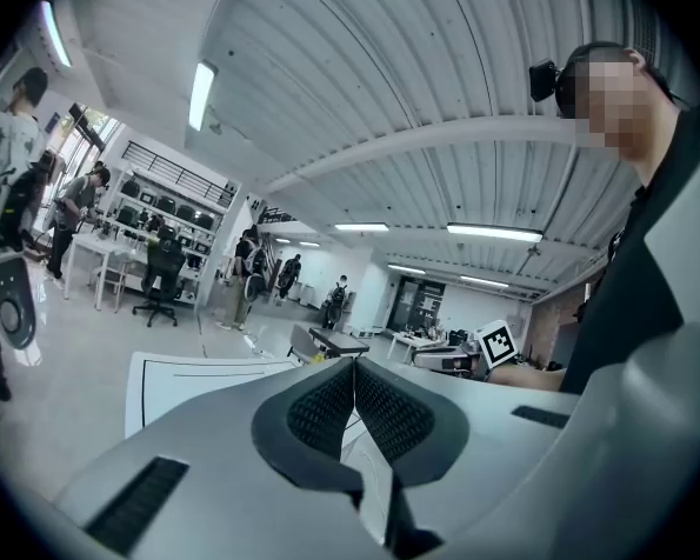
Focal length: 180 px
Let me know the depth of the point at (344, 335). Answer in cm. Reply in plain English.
Along the camera's viewing axis, the point at (344, 335) is 267.3 cm out.
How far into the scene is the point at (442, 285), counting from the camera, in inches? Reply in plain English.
In camera coordinates, the point at (442, 285) has a depth of 202.0 in.
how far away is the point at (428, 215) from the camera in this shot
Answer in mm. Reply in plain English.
In this image, the depth of the point at (428, 215) is roughly 3012 mm.
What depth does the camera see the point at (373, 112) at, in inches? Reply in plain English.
In this image, the depth of the point at (373, 112) is roughly 54.3 in.
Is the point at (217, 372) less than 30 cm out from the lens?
No
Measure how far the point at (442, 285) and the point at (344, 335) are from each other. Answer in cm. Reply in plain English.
Measured in 3D, the distance from the point at (442, 285) to the point at (344, 335) is 391.2 cm.
